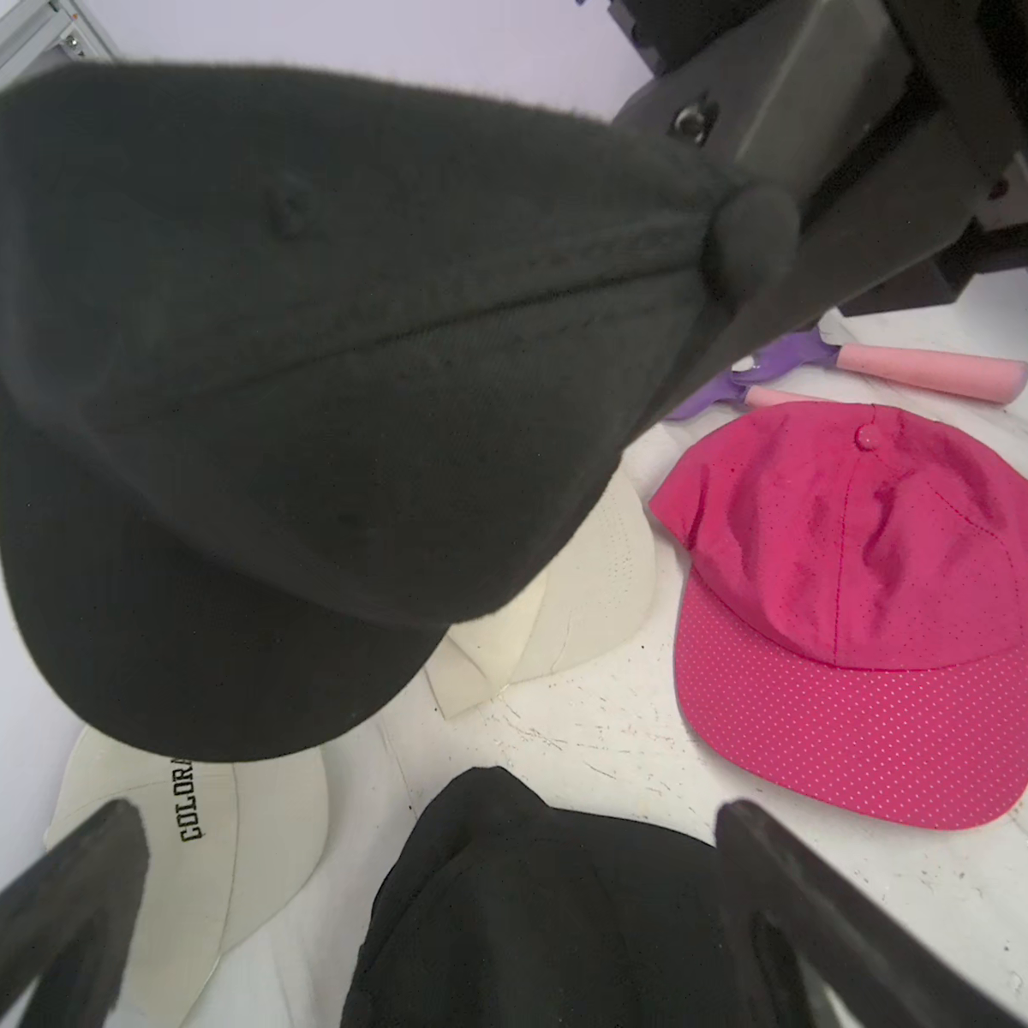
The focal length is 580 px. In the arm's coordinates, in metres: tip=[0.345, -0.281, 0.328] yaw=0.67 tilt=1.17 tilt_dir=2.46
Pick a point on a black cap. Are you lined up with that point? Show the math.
Black cap: pixel (343, 308)
Going straight down, the gripper lands at: (685, 929)
Gap right in the image ~ 0.020 m (as if seen from straight overhead; perspective puts the point's pixel left of the landing spot)
Gap up in the image ~ 0.041 m
Image right, in the arm's axes = (cos(yaw), sin(yaw)) = (cos(0.67), sin(0.67)) = (0.784, 0.621)
Image up, in the arm's axes = (-sin(yaw), cos(yaw)) = (-0.621, 0.784)
Move = gap right * image right + gap up * image up = 0.020 * (0.784, 0.621) + 0.041 * (-0.621, 0.784) = (-0.010, 0.045) m
Target = tip + move = (0.345, -0.281) + (-0.010, 0.045) = (0.335, -0.236) m
Length of the move = sqrt((-0.010)**2 + 0.045**2) = 0.046 m
Lined up (within 0.02 m)? 0.046 >= 0.02, so no
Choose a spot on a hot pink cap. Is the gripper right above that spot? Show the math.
Hot pink cap: pixel (887, 565)
Going straight down, the gripper lands at: (685, 929)
Gap right in the image ~ 0.150 m
Gap up in the image ~ 0.153 m
Image right, in the arm's axes = (cos(yaw), sin(yaw)) = (cos(0.67), sin(0.67)) = (0.784, 0.621)
Image up, in the arm's axes = (-sin(yaw), cos(yaw)) = (-0.621, 0.784)
Move = gap right * image right + gap up * image up = 0.150 * (0.784, 0.621) + 0.153 * (-0.621, 0.784) = (0.023, 0.213) m
Target = tip + move = (0.345, -0.281) + (0.023, 0.213) = (0.368, -0.068) m
Length of the move = sqrt(0.023**2 + 0.213**2) = 0.214 m
Lined up (within 0.02 m)? 0.214 >= 0.02, so no
